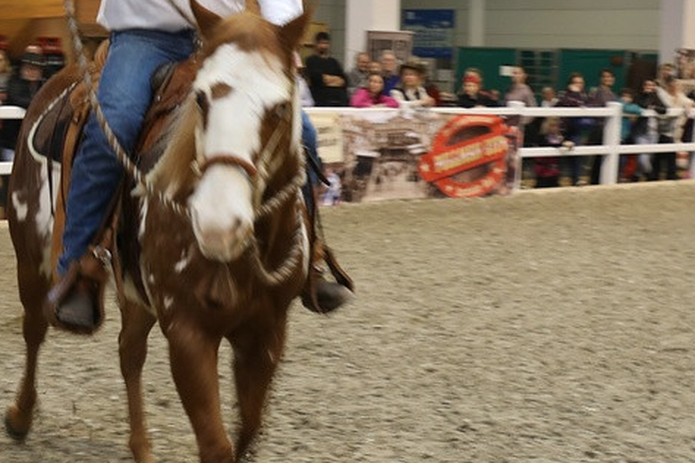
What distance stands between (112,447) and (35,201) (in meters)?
1.01

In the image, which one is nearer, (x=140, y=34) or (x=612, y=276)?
(x=140, y=34)

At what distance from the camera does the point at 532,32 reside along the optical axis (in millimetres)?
27662

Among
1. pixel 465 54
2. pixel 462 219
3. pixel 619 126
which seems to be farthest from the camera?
pixel 465 54

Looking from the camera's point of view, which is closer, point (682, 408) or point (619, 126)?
point (682, 408)

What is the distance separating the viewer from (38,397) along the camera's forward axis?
5.24m

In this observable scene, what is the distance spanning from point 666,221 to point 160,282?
9.27 m

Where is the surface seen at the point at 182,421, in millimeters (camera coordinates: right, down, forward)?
(-684, 794, 5011)

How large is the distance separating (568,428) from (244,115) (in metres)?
2.55

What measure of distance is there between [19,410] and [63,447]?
0.22 meters

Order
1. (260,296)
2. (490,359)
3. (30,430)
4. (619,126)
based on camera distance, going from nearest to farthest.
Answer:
(260,296) < (30,430) < (490,359) < (619,126)

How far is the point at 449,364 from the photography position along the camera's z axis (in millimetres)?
5954

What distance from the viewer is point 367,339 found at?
6.49 m

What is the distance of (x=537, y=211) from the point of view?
12549 mm

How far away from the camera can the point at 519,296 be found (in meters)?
7.76

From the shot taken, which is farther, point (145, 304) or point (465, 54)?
point (465, 54)

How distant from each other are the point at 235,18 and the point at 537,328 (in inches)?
159

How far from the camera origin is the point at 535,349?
630cm

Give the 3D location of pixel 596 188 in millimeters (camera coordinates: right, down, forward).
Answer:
(3143, -546, 14840)

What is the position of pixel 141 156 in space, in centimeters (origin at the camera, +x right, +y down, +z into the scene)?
(-62, -23, 363)

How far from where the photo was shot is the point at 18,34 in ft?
76.5

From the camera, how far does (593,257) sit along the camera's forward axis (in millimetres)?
9475

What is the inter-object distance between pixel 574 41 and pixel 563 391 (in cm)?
2230
